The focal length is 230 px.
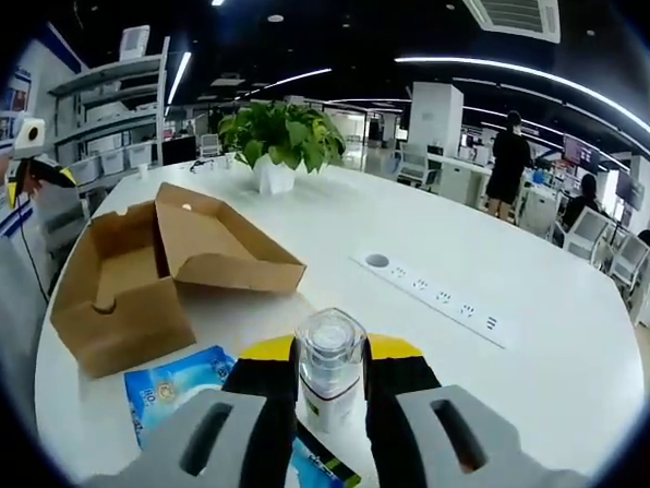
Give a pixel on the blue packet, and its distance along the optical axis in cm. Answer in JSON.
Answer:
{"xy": [177, 384], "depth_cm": 12.5}

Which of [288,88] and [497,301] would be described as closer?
[497,301]

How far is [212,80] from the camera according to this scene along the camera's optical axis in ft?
14.391

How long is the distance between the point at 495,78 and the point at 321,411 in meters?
5.352

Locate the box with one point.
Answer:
[122,289]

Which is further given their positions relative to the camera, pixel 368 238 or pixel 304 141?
pixel 304 141

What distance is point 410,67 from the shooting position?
11.736ft

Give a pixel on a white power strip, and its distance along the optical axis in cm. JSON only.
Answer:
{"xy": [433, 289], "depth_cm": 31.1}

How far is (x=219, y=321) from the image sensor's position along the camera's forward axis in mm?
240

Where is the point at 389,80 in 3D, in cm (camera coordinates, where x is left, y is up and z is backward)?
(-157.6, 400.9, -443.5)

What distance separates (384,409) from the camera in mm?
56

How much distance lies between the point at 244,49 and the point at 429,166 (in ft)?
13.045

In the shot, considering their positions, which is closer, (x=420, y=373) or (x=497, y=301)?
(x=420, y=373)

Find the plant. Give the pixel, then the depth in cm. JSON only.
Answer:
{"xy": [280, 137], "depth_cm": 56.1}

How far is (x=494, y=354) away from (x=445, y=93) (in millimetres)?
5715

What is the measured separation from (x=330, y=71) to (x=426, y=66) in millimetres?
2215

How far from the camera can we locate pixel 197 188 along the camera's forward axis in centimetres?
74.5

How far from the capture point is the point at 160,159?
5.386ft

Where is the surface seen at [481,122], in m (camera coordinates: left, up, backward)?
(-4.137, 3.179, -4.411)

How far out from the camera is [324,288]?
1.019 ft

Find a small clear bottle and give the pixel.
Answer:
(329, 338)

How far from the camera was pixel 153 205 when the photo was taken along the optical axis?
0.346m
